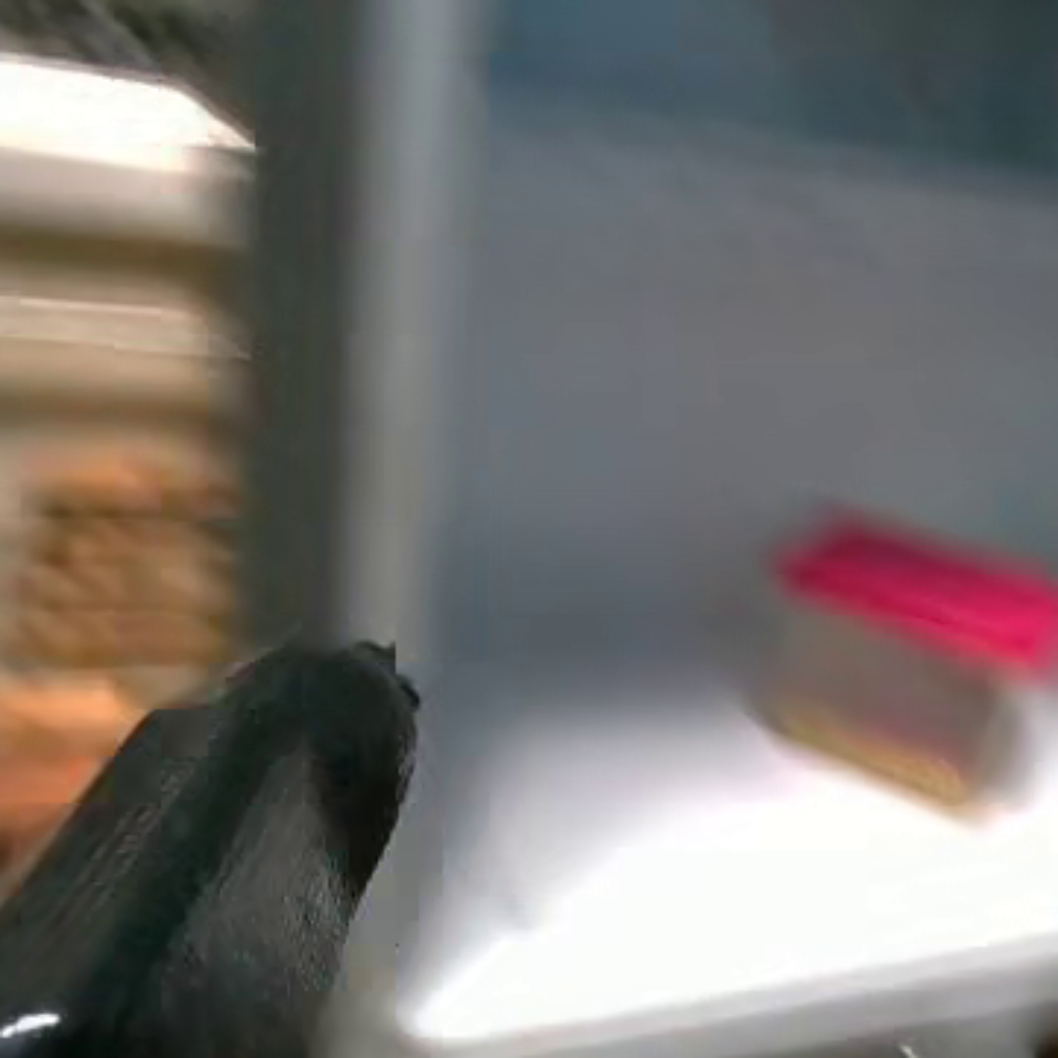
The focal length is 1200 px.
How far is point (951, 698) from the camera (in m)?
0.376
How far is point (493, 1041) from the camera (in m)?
0.290
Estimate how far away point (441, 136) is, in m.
0.186
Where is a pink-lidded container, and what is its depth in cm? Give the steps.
Pixel: (921, 643)
Edges: (785, 605), (1030, 703)
Apparent size = sqrt((1030 - 785)^2 + (703 - 605)^2) = 264 px
Physical size: about 8.1 cm
Distance from the camera = focal length * physical size / apparent size = 1200 * 8.1 / 264 = 36.8 cm
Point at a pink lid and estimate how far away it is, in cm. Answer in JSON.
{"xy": [965, 605], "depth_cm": 38.6}
